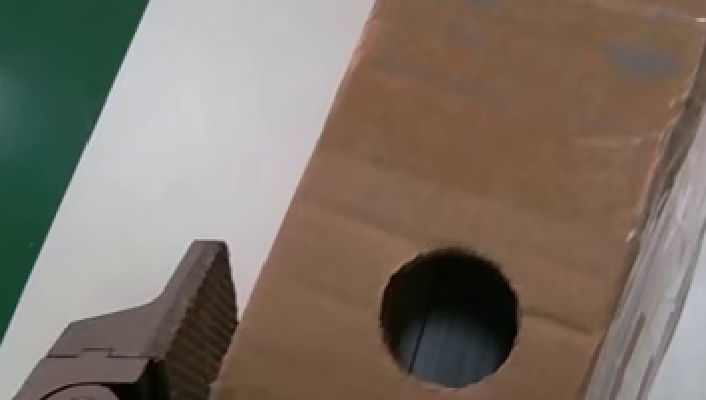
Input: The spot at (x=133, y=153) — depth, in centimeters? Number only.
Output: 40.5
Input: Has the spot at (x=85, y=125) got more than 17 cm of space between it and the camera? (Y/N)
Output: Y
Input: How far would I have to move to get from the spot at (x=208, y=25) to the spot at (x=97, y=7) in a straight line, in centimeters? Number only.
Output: 5.6
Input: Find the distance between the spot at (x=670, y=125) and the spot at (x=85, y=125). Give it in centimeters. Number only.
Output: 33.4
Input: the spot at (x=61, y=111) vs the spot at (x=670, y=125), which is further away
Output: spot at (x=61, y=111)
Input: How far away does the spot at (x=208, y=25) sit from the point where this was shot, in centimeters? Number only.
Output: 40.8
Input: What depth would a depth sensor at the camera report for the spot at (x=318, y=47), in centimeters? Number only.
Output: 39.3
